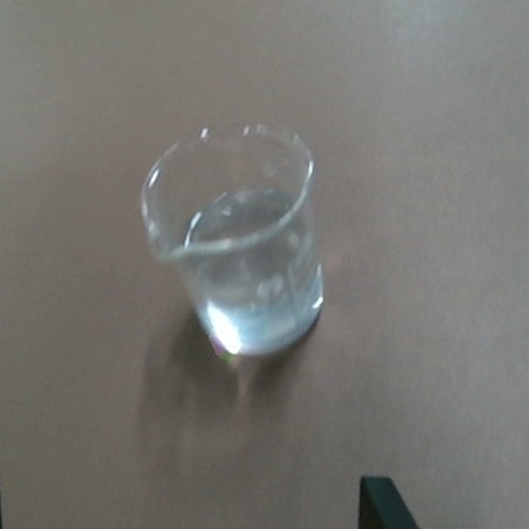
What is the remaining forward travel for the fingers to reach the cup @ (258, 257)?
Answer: 1.5cm.
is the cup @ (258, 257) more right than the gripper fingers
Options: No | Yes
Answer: Yes
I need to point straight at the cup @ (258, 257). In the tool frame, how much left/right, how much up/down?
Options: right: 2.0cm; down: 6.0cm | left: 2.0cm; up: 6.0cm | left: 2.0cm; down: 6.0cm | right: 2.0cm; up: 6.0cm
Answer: right: 2.0cm; up: 6.0cm
